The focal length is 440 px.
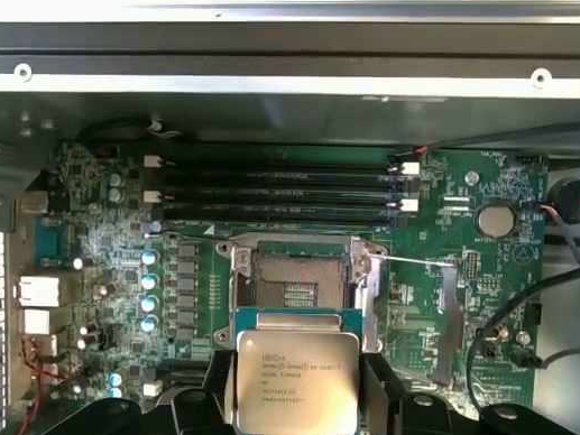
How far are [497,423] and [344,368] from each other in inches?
2.03

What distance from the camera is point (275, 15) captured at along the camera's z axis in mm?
118

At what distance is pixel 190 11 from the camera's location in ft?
0.387

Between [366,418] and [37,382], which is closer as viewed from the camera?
[366,418]

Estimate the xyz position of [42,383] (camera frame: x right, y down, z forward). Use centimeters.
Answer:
(-15.6, 10.4, 26.1)

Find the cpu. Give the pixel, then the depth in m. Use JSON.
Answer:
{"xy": [296, 383], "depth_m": 0.139}

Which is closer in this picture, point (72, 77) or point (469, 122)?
point (72, 77)

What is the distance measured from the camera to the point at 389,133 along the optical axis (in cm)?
23.9

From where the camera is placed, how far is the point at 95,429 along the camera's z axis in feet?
0.286

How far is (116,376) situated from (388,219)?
0.642 feet

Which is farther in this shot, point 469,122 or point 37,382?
point 37,382

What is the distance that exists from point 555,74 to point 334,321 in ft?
0.306

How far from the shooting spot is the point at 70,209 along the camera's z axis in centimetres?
27.5

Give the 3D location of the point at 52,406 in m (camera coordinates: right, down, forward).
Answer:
(-0.153, 0.121, 0.267)

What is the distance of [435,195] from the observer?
0.273m

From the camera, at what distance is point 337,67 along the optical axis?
0.390 feet

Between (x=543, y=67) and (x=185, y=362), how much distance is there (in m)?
0.240

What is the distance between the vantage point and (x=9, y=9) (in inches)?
4.68
